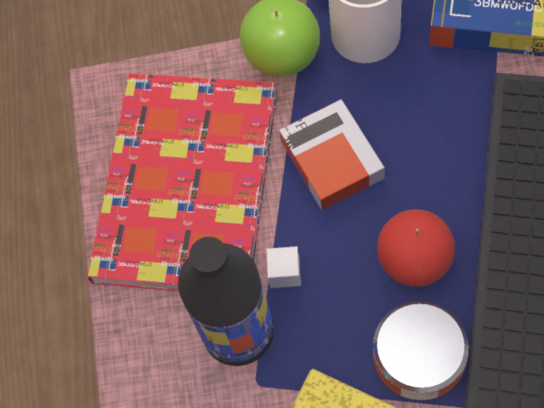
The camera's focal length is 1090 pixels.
Query: Between the bottle at (226,302) and the cube at (283,267), what's closest to the camera?
Result: the bottle
Query: Could you work out the distance between point (228,33) and point (78,274)?
Result: 23.5 inches
Query: What's the z-distance of the box at (331,154) from the camera?
Result: 42.2 inches
Query: how far away is the book at (181,175) from the camera in this shot
Result: 42.8 inches
Query: Which lies at a shorter distance from the camera: point (444,271) or point (78,281)?
Result: point (444,271)
Query: I'd like to know the distance between the book at (181,175) and the box at (331,154).
Result: 5.9 inches
Query: Using depth, how far is point (315,48) from the bottle at (226,302)?
Result: 13.2 inches
Query: which one is more distant point (315,48) or point (78,274)
Result: point (78,274)
